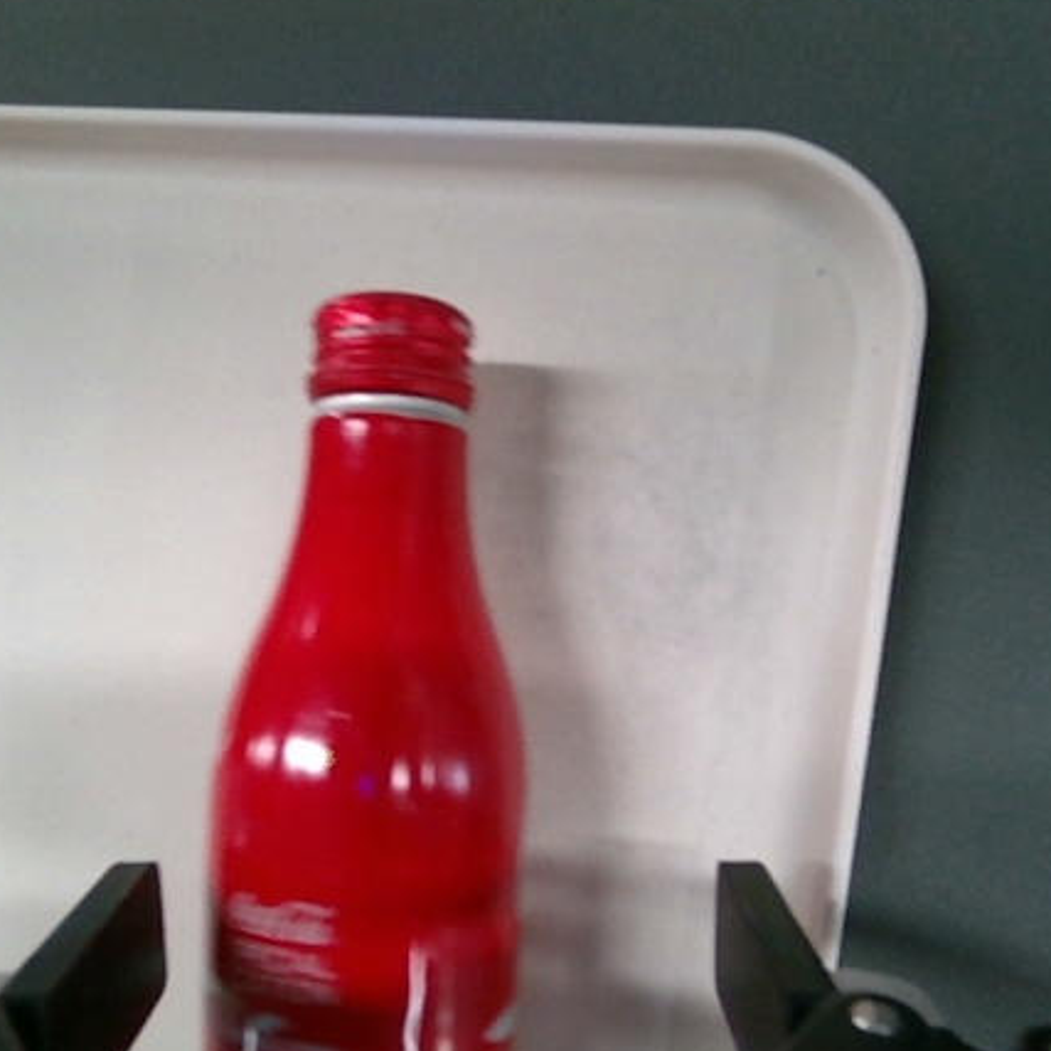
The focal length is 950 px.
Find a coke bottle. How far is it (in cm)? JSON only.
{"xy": [365, 823], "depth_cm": 13.5}
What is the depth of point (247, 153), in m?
0.209
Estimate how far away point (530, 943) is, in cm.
18.3
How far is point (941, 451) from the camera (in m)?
0.178
